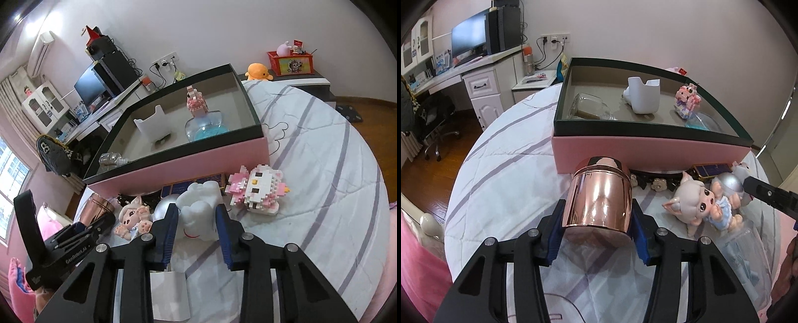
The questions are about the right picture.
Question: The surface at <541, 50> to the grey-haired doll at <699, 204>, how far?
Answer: Approx. 142.6 cm

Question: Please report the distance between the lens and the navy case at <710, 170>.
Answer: Approx. 15.1 cm

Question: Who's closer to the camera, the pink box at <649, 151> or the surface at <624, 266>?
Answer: The surface at <624, 266>

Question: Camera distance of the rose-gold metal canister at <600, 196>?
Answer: Approx. 8.5 cm

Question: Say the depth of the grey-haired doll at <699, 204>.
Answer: Approx. 10.3 cm

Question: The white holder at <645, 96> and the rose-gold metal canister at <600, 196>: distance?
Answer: Approx. 16.8 cm

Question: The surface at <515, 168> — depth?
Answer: Approx. 14.0 cm

